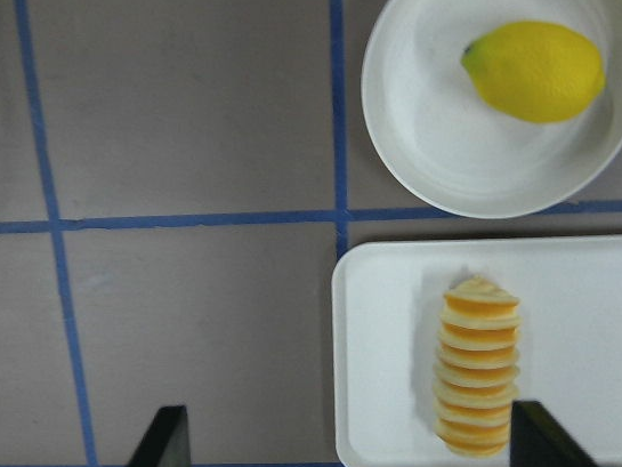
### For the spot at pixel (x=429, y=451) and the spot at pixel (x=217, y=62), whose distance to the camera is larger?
spot at pixel (x=429, y=451)

